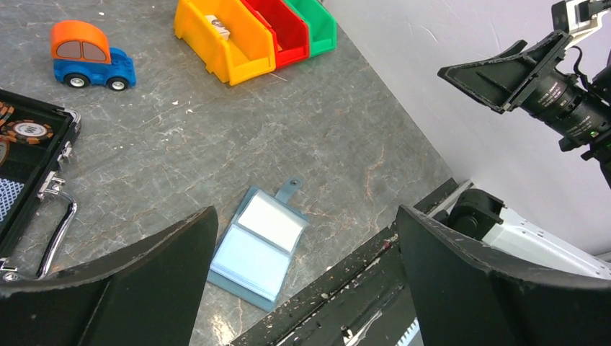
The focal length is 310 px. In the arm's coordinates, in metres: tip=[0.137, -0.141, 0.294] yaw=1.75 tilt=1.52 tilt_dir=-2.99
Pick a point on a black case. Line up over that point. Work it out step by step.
Black case: at (30, 167)
Where the gripper would land: (189, 321)
Gap right in the image ≈ -0.204 m
Gap up in the image ≈ 0.136 m
Image right, in the arm's axes = (cos(yaw), sin(yaw)) = (cos(1.75), sin(1.75)) = (-0.178, 0.984)
Image up, in the arm's axes = (-sin(yaw), cos(yaw)) = (-0.984, -0.178)
Move = gap right × image right + gap up × image up = -0.204 × (-0.178, 0.984) + 0.136 × (-0.984, -0.178) = (-0.098, -0.225) m
Target = tip + move = (0.137, -0.141) + (-0.098, -0.225) = (0.039, -0.366) m
Distance to move = √((-0.098)² + (-0.225)²) = 0.245 m
Lined up before moving (within 0.02 m)? 0.245 ≥ 0.02, so no
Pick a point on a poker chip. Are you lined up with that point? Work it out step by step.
Poker chip: at (24, 131)
Where the gripper would land: (189, 321)
Gap right in the image ≈ -0.222 m
Gap up in the image ≈ 0.168 m
Image right, in the arm's axes = (cos(yaw), sin(yaw)) = (cos(1.75), sin(1.75)) = (-0.178, 0.984)
Image up, in the arm's axes = (-sin(yaw), cos(yaw)) = (-0.984, -0.178)
Move = gap right × image right + gap up × image up = -0.222 × (-0.178, 0.984) + 0.168 × (-0.984, -0.178) = (-0.126, -0.248) m
Target = tip + move = (0.137, -0.141) + (-0.126, -0.248) = (0.011, -0.389) m
Distance to move = √((-0.126)² + (-0.248)²) = 0.278 m
Lined up (within 0.02 m)? 0.278 ≥ 0.02, so no
